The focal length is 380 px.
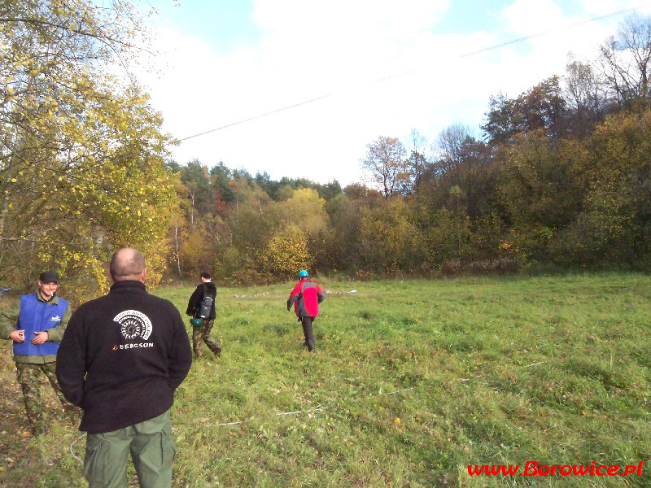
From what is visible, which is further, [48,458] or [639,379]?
[639,379]

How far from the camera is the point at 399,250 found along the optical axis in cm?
3017

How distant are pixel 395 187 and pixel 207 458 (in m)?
38.2

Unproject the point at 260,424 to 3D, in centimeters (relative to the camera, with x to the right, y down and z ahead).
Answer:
(-86, 239, 510)

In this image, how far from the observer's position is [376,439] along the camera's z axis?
4715mm

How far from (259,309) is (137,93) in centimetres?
960

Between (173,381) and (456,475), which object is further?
(456,475)

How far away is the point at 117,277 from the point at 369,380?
5074mm

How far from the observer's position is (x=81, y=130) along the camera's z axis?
6227 millimetres

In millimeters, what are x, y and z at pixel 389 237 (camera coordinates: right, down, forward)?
(5170, -560, 31125)

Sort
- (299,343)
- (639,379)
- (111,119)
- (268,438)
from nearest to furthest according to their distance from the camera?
1. (268,438)
2. (639,379)
3. (111,119)
4. (299,343)

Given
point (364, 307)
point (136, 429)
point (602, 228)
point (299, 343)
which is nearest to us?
point (136, 429)

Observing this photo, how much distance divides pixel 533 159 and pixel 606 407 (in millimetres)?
25196

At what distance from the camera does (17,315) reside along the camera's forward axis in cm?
484

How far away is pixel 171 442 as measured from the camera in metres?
2.72

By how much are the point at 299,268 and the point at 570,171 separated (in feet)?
70.3

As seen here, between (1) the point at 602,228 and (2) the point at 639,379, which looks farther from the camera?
(1) the point at 602,228

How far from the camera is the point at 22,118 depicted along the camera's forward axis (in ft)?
19.4

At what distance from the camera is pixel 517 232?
27.0m

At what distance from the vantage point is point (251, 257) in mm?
38219

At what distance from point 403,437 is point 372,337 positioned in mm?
4864

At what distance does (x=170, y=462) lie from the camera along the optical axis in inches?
106

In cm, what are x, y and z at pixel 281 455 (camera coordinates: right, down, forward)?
(-50, 241, 437)
